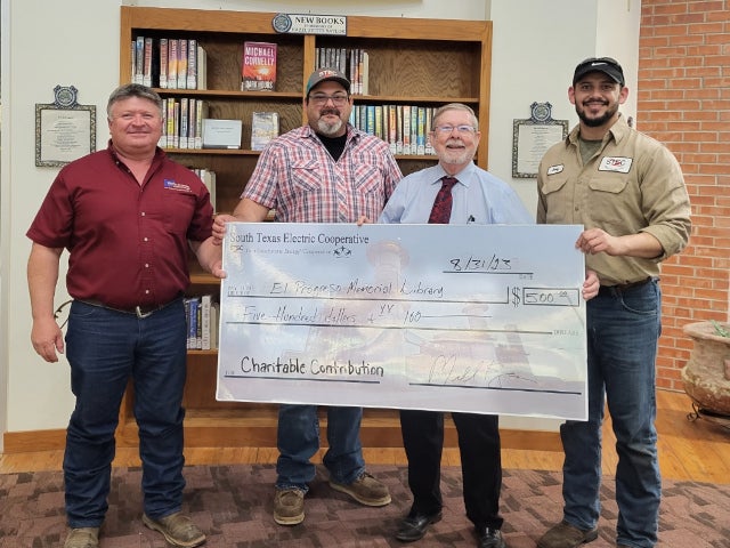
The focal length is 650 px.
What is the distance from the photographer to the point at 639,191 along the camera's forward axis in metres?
2.14

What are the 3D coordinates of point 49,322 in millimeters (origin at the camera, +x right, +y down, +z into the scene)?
(-1061, 163, 2199)

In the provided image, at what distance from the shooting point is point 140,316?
2232 millimetres

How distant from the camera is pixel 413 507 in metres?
2.46

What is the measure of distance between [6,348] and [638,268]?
2931 mm

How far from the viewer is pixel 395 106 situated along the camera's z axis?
357 cm

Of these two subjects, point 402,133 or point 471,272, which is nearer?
point 471,272

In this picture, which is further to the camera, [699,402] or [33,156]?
[699,402]

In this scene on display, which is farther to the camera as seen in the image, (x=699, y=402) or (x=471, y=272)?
(x=699, y=402)

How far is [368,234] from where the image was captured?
217cm

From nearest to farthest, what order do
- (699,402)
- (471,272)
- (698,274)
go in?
(471,272)
(699,402)
(698,274)

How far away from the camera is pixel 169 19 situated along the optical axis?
3332 millimetres

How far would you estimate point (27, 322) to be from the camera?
3.24 meters

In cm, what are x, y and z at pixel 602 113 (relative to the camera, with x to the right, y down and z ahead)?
(79, -53, 217)

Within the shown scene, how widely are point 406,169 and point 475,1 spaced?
0.98 metres

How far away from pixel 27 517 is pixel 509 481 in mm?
2050

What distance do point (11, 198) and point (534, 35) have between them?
274cm

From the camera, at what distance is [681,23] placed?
458cm

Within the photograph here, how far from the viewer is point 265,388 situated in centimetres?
220

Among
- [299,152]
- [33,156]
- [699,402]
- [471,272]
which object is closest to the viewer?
[471,272]

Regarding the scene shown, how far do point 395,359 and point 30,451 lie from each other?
2219mm

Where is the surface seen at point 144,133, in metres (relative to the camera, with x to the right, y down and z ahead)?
(-0.74, -0.47, 2.20)

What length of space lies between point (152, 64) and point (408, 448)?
2.37 meters
